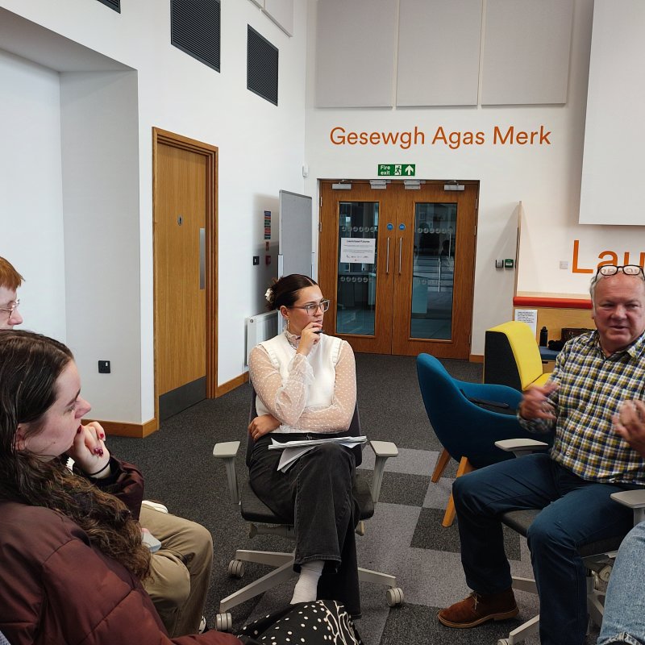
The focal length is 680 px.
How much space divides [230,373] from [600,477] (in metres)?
4.35

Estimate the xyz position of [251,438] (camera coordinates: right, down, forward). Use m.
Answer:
(-0.28, 0.46, 2.71)

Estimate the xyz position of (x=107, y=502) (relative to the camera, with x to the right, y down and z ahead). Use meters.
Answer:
(-0.45, 0.37, 1.40)

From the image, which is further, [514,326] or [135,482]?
[514,326]

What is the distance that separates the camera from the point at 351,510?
2338mm

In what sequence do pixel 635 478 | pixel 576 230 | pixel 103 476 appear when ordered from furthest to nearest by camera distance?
pixel 576 230 → pixel 635 478 → pixel 103 476

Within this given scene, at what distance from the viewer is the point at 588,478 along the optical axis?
90.2 inches

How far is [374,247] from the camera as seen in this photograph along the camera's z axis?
802cm

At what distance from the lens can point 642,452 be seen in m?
2.06

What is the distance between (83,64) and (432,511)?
11.2ft

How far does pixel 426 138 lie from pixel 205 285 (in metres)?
3.30

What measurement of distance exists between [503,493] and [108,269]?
3172 mm

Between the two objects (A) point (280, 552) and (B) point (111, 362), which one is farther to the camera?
(B) point (111, 362)

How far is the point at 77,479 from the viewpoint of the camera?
4.59 feet

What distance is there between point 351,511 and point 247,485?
1.43 ft

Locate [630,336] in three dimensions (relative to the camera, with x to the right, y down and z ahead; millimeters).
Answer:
(1058, 48, 2324)

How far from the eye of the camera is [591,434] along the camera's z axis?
2.30 m

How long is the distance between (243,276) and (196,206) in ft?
3.51

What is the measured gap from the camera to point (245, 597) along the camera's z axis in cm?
248

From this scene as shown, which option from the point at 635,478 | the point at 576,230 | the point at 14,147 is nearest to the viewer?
the point at 635,478

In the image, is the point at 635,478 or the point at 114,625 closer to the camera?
the point at 114,625

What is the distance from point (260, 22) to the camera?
21.0ft

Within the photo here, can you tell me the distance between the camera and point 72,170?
14.9ft
